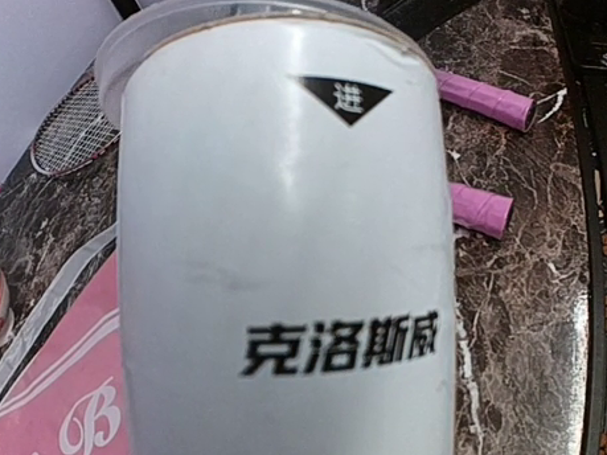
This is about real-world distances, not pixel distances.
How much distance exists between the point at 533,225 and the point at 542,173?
1.95 inches

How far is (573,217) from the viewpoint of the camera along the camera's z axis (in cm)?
28.4

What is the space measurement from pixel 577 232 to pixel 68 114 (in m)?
0.656

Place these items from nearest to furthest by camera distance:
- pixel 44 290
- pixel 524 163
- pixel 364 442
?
pixel 364 442 < pixel 524 163 < pixel 44 290

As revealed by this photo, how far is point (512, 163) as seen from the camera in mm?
326

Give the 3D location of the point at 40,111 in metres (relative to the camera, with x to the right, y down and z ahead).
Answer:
(-0.435, -0.201, 0.654)

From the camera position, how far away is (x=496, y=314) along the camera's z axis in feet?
0.866

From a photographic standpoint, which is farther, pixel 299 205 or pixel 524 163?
pixel 524 163

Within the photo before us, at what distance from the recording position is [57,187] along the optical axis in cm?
49.9

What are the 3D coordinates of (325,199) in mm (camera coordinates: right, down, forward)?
(2, -3, 50)

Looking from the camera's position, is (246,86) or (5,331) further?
(5,331)

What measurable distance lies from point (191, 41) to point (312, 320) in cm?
3.7

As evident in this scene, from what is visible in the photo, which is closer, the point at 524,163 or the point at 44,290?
the point at 524,163

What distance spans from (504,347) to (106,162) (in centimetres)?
44.9

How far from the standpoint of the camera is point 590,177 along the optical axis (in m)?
0.299

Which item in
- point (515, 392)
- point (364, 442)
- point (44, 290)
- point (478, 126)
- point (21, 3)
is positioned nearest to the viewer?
point (364, 442)

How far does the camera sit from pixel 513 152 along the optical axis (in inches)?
13.04

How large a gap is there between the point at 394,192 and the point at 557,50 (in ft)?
1.479

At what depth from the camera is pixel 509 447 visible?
215mm

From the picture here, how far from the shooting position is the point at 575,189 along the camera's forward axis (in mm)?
296

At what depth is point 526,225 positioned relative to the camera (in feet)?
0.958

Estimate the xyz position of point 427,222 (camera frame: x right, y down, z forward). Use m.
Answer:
(0.016, -0.001, 0.056)

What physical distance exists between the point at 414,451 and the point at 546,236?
278 mm
